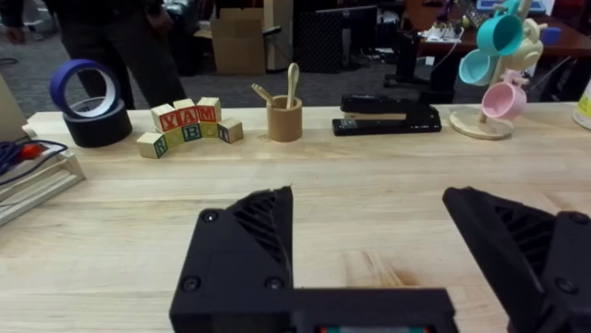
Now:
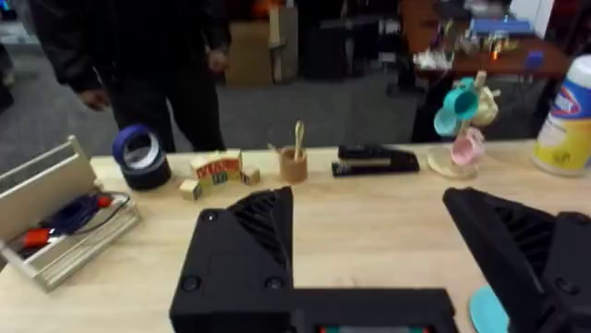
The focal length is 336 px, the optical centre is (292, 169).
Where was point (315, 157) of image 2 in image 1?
[312, 114]
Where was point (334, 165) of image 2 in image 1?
[336, 121]
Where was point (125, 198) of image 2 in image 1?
[60, 148]
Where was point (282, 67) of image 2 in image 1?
[275, 57]
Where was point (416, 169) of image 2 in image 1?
[437, 127]
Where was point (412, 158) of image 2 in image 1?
[432, 113]
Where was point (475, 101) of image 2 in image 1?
[519, 31]
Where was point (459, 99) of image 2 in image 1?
[500, 26]
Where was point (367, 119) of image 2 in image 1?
hidden
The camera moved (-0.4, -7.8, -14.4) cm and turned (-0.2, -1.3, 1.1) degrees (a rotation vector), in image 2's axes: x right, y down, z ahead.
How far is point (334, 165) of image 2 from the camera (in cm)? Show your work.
Match in image 1: (336, 121)
Lens distortion: small
Corrected for the turn = (336, 121) rotated by (0.2, 1.3, -1.1) degrees = (343, 119)
Disparity in y = 119 - 165 = -46 px
Pixels from centre = 119 - 169 = -50 px
Depth = (focal length * move down - pixels from centre * move ahead) / disparity = (336 * (-7.8) - (-50) * (-14.4)) / (-46) = (-2620.8 - 720) / (-46) = -3340.8 / (-46) = 72.6 cm
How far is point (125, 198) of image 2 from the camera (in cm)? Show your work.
Match in image 1: (60, 148)
Lens distortion: small
Corrected for the turn = (60, 148) rotated by (0.2, 1.3, -1.1) degrees = (71, 151)
Disparity in x = 71 - 125 = -54 px
Pixels from centre = 71 - 292 = -221 px
Depth = (focal length * move right - pixels from centre * move ahead) / disparity = (336 * (-0.4) - (-221) * (-14.4)) / (-54) = (-134.4 - 3182.4) / (-54) = -3316.8 / (-54) = 61.4 cm
